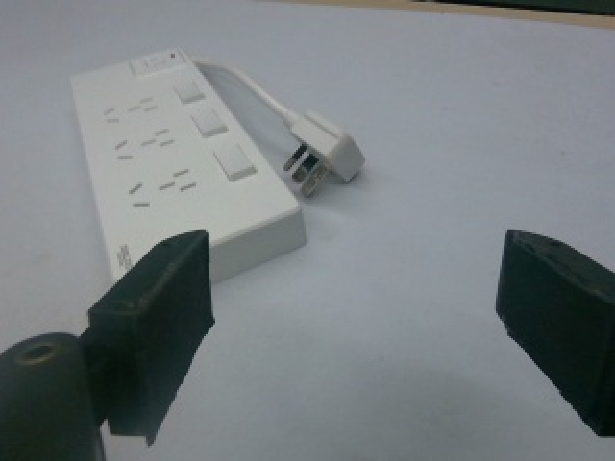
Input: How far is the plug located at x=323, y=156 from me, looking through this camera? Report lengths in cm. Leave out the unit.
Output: 21.2
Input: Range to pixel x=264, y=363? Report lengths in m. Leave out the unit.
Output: 0.165
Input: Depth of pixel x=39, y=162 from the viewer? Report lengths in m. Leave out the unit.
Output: 0.274
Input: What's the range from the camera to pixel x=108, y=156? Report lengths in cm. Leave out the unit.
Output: 23.0
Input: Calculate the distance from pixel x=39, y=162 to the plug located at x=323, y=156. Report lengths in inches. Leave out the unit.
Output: 7.6
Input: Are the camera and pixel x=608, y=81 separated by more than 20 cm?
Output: yes
